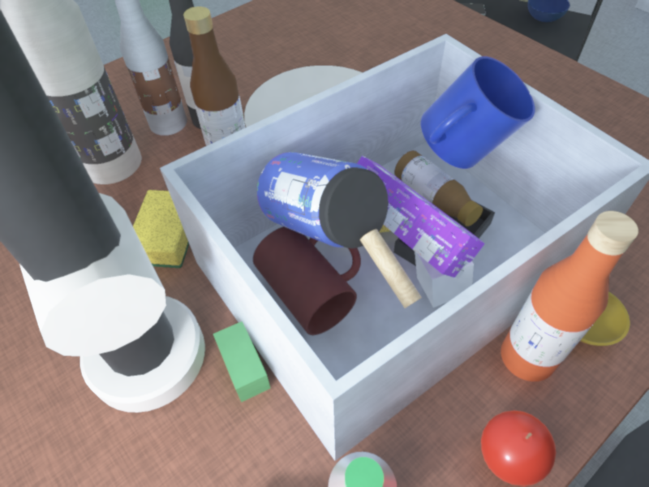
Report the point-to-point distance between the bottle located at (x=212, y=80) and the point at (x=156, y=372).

35.1 cm.

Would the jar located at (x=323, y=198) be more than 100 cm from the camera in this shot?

No.

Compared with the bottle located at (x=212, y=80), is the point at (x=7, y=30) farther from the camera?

No.

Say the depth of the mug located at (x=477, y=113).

54.8 cm.

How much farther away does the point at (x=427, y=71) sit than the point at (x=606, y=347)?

9.2 cm.

